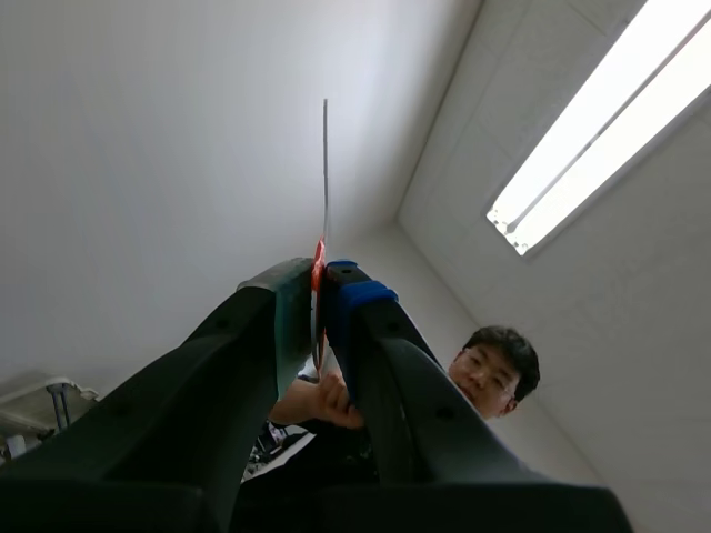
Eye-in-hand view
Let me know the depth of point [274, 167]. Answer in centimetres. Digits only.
155.3
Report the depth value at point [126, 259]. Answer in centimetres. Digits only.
146.8
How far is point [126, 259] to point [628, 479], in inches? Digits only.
92.9
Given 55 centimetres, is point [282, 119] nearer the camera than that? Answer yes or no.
no
